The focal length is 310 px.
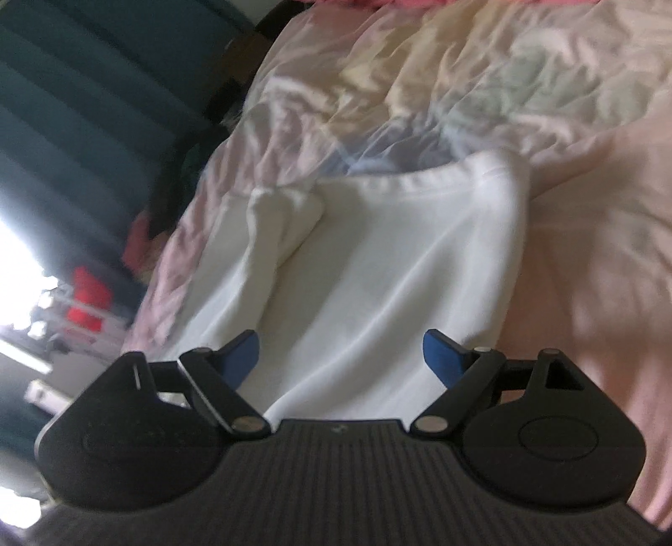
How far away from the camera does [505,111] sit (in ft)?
0.776

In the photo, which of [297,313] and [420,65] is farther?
[420,65]

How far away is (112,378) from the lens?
67 millimetres

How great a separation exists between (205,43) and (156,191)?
897 millimetres

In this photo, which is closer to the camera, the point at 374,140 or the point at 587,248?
the point at 587,248

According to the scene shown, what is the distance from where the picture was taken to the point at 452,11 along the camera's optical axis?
0.330 meters

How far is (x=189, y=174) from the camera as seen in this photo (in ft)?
3.737

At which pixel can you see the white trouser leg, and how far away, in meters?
(378, 269), 0.242 meters

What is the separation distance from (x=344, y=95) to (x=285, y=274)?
0.284 metres

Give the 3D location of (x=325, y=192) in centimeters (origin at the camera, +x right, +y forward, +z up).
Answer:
(-1.6, 31.3, 7.1)

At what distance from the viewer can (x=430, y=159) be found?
0.276 metres

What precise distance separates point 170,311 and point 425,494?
55.5 centimetres

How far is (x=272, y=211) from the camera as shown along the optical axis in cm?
31.3

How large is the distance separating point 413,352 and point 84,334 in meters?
1.247

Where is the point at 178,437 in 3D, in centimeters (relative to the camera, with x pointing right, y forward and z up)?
(-3.2, 4.8, -3.4)

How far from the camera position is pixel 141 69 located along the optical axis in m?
1.136

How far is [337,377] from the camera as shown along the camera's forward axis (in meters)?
0.200
